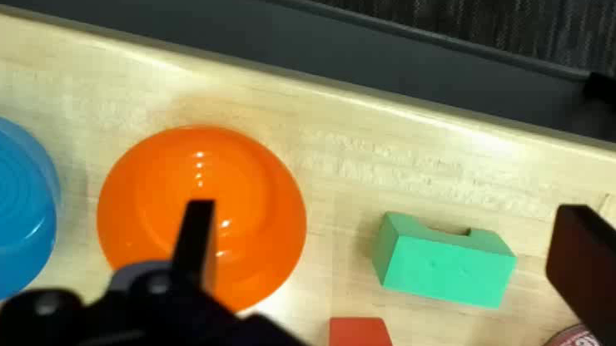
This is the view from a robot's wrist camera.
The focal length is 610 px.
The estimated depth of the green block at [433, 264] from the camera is 37 centimetres.
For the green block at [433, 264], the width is 4 centimetres.
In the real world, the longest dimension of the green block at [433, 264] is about 8 centimetres.
